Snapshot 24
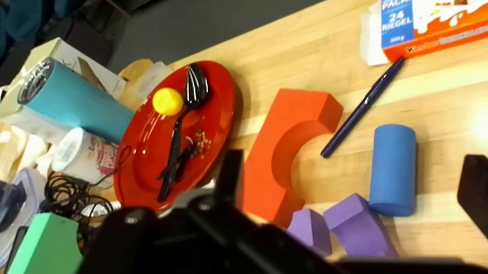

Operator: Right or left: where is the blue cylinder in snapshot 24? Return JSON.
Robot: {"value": "right"}
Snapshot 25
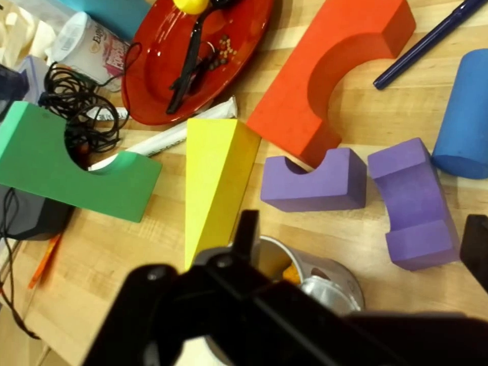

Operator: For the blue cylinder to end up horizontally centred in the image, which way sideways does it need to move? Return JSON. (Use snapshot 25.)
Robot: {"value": "left"}
